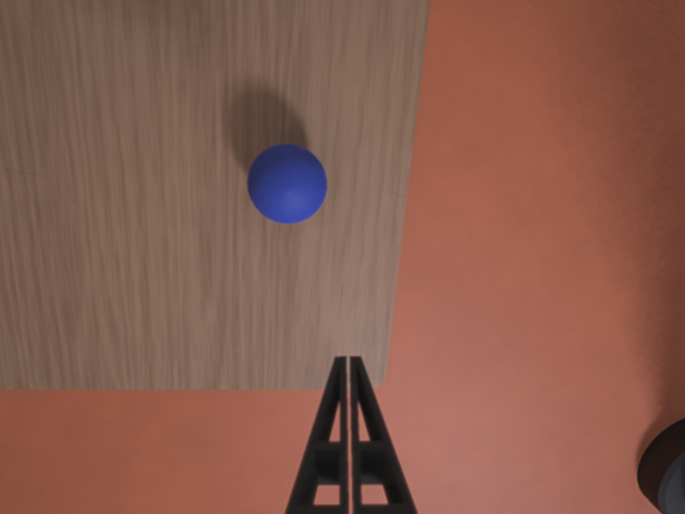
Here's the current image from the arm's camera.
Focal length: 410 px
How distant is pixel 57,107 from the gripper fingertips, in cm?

Around 19.5 cm, I'd say.

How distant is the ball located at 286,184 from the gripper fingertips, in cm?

Around 9.6 cm, I'd say.

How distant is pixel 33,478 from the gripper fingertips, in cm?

Around 26.4 cm, I'd say.

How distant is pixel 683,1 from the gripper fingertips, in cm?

Around 27.4 cm, I'd say.

